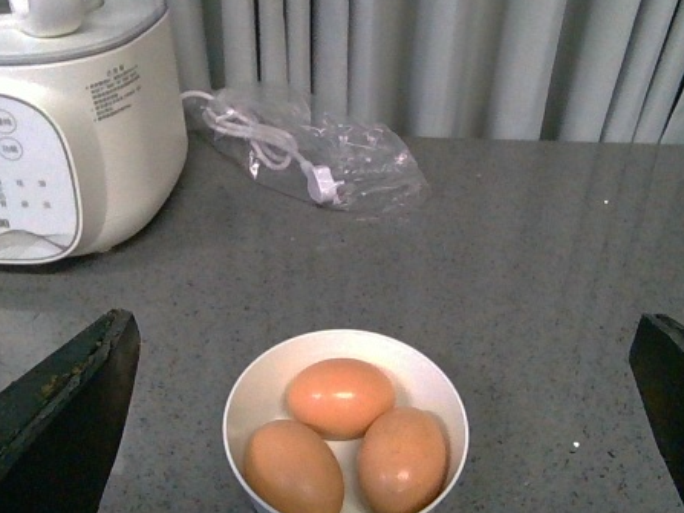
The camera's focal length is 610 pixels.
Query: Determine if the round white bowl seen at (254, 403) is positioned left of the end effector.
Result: Yes.
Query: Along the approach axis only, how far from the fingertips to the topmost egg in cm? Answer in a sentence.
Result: The axial distance from the jaws to the topmost egg is 14.4 centimeters.
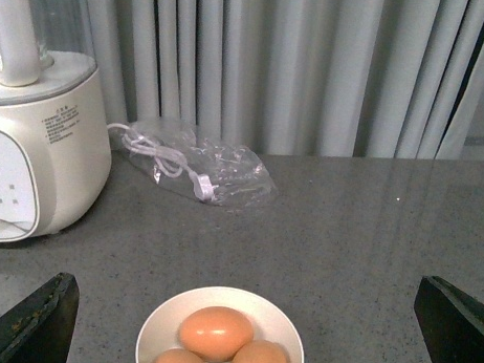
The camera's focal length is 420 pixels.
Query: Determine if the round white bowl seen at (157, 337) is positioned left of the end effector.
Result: Yes.
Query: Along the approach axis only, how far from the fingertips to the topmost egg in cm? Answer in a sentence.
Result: The axial distance from the jaws to the topmost egg is 14.4 centimeters.
